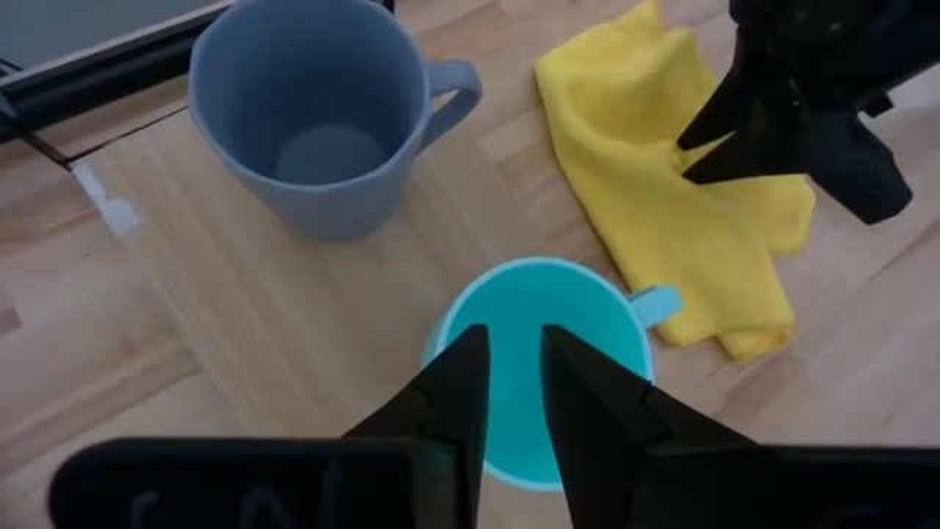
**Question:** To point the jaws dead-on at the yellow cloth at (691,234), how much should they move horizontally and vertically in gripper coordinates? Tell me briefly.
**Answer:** It's 141 millimetres right and 35 millimetres down.

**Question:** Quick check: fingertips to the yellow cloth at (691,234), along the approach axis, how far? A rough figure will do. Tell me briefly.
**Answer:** Around 223 millimetres forward.

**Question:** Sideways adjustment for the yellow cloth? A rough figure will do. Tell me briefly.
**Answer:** Something like 141 millimetres right.

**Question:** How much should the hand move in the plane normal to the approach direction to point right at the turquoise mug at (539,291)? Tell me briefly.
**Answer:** You'd move 18 millimetres right and 25 millimetres down.

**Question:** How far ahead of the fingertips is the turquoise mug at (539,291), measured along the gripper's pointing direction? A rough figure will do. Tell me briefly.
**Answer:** Looks like 95 millimetres.

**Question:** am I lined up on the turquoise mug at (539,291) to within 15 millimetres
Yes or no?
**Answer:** no

